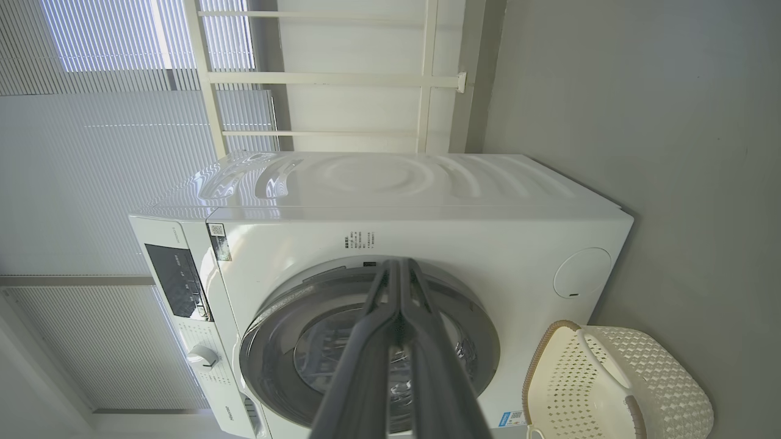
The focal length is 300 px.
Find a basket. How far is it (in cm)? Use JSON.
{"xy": [595, 404], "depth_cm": 55.3}
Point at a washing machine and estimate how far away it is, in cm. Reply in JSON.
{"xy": [269, 236], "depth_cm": 42.7}
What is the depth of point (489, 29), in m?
0.891
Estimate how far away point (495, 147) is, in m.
0.978
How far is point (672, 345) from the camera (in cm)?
41.2
